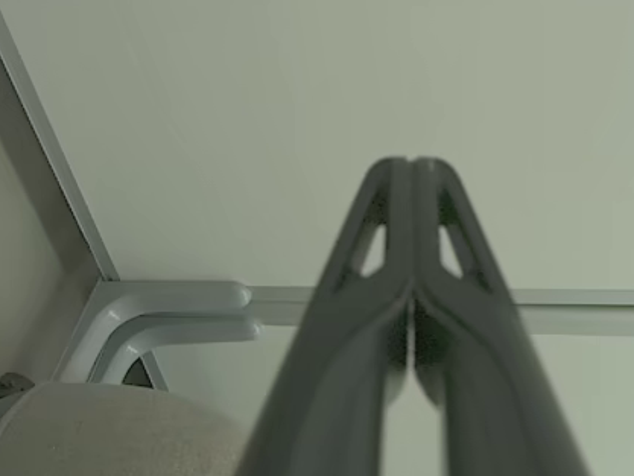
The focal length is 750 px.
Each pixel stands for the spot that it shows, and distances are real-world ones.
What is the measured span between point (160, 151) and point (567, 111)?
403mm

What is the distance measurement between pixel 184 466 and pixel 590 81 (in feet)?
1.546

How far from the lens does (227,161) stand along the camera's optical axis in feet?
2.502

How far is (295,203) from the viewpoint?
2.591ft

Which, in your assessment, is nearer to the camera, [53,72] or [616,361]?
[53,72]

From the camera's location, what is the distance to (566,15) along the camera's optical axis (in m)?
0.582

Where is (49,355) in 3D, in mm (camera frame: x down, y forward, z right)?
(135, 939, -314)

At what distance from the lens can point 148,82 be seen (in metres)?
0.707

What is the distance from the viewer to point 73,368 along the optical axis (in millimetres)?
883

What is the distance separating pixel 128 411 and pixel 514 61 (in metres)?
0.453

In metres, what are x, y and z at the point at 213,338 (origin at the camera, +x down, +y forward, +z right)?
(0.119, 0.952, -0.122)

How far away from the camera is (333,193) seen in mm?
772

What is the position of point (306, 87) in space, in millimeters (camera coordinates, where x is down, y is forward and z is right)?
(-141, 681, -8)

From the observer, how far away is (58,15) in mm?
667

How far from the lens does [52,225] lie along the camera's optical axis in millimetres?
927

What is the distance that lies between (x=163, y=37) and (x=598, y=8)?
1.247 feet

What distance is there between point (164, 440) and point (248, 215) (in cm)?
25.3

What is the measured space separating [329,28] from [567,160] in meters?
0.261

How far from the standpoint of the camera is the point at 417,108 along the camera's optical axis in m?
0.677
